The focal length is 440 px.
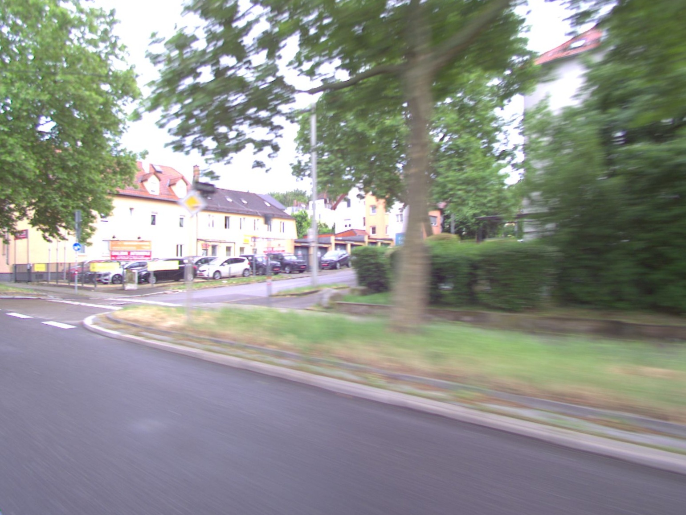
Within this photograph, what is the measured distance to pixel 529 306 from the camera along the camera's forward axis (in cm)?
1069

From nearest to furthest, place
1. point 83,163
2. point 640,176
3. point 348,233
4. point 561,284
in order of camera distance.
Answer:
point 561,284
point 640,176
point 83,163
point 348,233

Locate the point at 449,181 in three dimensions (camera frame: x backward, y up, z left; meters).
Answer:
(-21.78, 3.55, -5.03)

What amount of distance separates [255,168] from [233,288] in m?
16.7

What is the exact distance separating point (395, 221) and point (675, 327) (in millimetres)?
50818

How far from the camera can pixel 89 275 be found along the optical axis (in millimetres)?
25084

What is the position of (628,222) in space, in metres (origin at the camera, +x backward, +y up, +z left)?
(-9.68, 0.71, -5.84)

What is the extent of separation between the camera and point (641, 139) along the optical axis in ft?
38.6

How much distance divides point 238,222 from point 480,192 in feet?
120

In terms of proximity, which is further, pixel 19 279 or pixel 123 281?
pixel 19 279

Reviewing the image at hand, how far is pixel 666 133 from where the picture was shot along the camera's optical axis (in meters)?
11.8

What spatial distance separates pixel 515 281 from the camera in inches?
423

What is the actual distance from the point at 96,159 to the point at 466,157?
1921cm

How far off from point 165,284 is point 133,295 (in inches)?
213

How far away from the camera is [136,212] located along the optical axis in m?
42.4

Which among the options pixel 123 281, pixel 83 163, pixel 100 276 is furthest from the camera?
pixel 100 276

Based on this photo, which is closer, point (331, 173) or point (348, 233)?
point (331, 173)

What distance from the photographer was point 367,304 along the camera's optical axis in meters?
13.3

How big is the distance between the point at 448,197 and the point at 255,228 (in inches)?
1458

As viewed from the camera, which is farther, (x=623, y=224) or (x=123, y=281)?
(x=123, y=281)

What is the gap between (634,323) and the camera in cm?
931

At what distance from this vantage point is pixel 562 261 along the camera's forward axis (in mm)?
10564

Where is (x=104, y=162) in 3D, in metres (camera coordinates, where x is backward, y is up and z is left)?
(-23.38, 5.06, 13.14)
